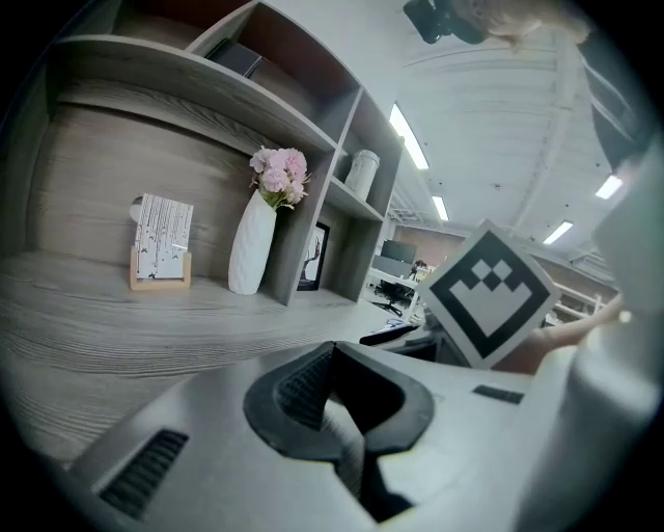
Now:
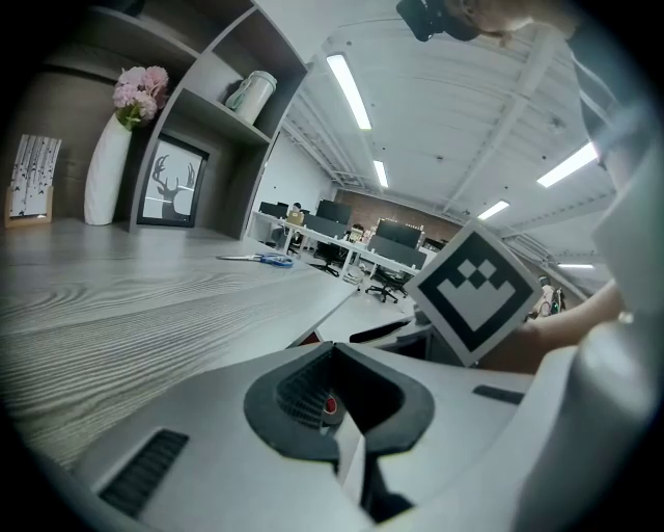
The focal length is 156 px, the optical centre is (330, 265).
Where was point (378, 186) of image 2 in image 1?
[437, 220]
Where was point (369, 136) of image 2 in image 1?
[426, 173]
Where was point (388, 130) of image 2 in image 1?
[445, 166]
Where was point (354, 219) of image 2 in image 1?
[417, 256]
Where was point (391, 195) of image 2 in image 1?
[451, 228]
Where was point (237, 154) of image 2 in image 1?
[348, 225]
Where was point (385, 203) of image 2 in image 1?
[446, 236]
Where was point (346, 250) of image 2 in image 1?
[410, 290]
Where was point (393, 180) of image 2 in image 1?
[453, 212]
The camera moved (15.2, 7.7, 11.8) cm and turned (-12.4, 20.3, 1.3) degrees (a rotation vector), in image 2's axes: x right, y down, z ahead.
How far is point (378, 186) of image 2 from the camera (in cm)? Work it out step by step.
Same point in image 1: (437, 220)
Lens distortion: too large to triangulate
Depth ≈ 429.1 cm
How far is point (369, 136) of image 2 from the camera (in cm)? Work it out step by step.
Same point in image 1: (426, 173)
Lens distortion: too large to triangulate
Depth ≈ 247.2 cm
